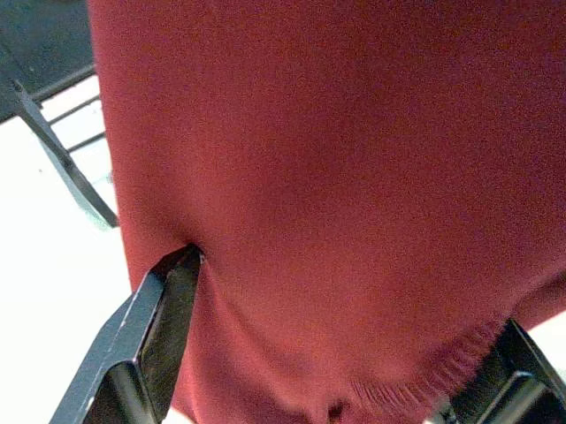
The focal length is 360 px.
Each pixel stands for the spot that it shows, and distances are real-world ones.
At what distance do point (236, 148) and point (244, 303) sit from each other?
0.043m

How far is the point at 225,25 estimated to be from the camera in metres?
0.062

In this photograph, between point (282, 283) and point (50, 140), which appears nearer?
point (282, 283)

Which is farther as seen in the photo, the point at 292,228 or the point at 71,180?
the point at 71,180

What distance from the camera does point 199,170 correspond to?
3.32 inches

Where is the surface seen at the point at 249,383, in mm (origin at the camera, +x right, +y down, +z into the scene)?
(-11, 56, 115)

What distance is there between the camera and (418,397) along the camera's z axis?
0.252 ft

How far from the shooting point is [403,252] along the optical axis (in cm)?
6.5

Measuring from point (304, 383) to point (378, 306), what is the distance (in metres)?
0.046

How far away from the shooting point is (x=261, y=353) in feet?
0.346

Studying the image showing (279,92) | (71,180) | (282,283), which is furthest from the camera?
(71,180)

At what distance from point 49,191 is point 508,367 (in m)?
1.022

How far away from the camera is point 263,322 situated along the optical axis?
0.097 metres

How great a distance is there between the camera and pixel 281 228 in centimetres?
7.4

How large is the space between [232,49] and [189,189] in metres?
0.040

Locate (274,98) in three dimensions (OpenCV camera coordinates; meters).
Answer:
(-0.002, -0.019, 0.061)

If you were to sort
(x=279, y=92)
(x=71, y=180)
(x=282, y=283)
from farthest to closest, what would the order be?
(x=71, y=180) → (x=282, y=283) → (x=279, y=92)

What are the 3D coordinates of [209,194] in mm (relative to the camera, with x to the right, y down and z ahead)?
(-19, -4, 89)

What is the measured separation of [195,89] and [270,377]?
0.087m

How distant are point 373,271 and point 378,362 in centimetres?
2.4

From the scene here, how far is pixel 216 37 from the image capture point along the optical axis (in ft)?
0.207

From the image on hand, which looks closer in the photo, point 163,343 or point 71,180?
point 163,343

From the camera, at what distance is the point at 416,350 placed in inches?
2.87
